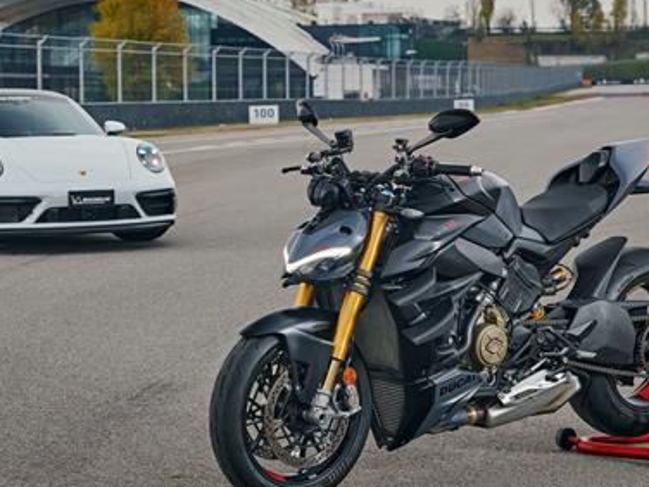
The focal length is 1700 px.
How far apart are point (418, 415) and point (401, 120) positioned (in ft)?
182

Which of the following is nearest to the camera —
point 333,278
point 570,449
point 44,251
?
point 333,278

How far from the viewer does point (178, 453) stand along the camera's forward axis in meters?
6.46

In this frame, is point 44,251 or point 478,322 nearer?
point 478,322

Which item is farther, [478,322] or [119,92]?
[119,92]

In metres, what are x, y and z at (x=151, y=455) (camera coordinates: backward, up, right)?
(-6.41, -0.80, -0.66)

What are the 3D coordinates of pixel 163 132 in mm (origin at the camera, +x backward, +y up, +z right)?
(-45888, 3010, -4364)

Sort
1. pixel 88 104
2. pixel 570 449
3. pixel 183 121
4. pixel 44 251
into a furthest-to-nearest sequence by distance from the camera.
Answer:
1. pixel 183 121
2. pixel 88 104
3. pixel 44 251
4. pixel 570 449

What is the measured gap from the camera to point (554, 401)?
628 centimetres

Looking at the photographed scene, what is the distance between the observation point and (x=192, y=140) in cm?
3923

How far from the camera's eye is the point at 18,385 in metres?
7.83

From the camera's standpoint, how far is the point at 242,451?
5.41 m

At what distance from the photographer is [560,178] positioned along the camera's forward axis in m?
6.65

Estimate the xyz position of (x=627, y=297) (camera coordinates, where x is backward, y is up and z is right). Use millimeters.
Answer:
(-6786, -216, 1201)

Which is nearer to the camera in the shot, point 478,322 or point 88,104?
point 478,322

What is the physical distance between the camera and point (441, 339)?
5.85m

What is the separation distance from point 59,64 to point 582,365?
36187mm

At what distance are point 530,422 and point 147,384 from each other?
1827 mm

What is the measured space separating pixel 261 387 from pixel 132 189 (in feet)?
27.3

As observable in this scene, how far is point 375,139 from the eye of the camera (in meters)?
37.9

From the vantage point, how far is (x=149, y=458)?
636 centimetres

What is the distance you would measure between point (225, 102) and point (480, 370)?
4658 centimetres

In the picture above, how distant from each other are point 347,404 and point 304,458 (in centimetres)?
24
